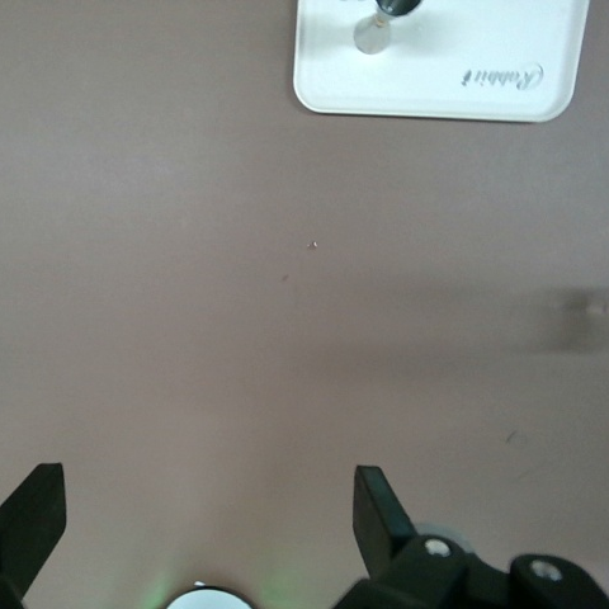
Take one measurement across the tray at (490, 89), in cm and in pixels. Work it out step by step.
Actual size ≈ 31.4 cm
Edge pixels: (293, 61), (579, 61)
Size in the image = 579 - 293 = 286 px
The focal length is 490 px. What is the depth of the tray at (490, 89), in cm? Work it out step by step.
Depth = focal length * actual size / size in the image = 490 * 31.4 / 286 = 53.8 cm
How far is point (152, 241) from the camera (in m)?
0.607
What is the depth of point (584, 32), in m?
0.533
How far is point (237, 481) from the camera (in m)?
0.664
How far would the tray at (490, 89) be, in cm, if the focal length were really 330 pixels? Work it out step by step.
Depth = focal length * actual size / size in the image = 330 * 31.4 / 286 = 36.2 cm
